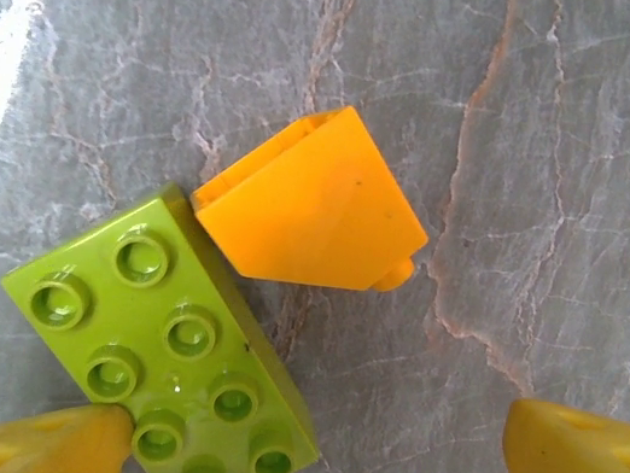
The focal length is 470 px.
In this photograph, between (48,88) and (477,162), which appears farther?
(477,162)

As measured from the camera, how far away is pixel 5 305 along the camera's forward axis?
96 mm

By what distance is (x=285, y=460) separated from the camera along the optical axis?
0.10 meters

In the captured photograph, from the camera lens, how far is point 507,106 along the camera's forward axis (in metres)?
0.12

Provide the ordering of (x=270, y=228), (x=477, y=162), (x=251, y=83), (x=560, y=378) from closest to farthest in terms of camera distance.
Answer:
(x=270, y=228)
(x=251, y=83)
(x=477, y=162)
(x=560, y=378)

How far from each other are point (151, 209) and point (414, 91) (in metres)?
0.07

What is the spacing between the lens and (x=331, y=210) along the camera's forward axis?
0.08 m

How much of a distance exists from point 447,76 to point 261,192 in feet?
0.21

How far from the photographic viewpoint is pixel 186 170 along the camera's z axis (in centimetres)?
10.2

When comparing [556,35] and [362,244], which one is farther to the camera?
[556,35]

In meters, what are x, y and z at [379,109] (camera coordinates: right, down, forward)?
(0.015, -0.030, 0.113)

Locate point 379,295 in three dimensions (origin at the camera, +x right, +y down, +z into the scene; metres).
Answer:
(0.017, 0.015, 0.122)

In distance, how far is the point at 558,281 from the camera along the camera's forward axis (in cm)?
13.8

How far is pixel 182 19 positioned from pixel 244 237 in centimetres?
5.1

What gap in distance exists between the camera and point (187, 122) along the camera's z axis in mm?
100

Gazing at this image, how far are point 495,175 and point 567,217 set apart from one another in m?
0.03

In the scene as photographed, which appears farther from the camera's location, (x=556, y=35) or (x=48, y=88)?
(x=556, y=35)

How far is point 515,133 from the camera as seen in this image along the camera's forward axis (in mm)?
125

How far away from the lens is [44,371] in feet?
0.33

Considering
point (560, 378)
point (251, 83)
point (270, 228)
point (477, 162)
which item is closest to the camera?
point (270, 228)

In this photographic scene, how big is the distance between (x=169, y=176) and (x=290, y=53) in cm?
3.8

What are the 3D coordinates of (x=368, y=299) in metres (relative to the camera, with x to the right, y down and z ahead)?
(0.014, 0.016, 0.121)
